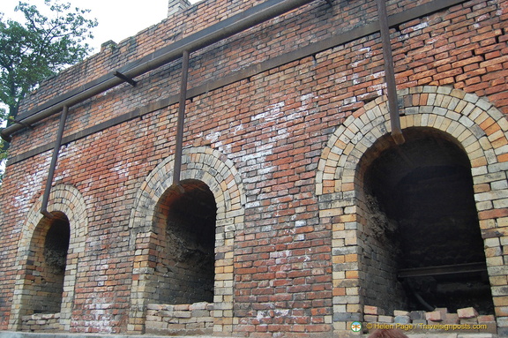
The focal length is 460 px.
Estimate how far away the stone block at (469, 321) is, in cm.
415.2
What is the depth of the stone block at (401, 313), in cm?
453.9
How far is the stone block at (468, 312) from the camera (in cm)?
417.2
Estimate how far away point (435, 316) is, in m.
4.324
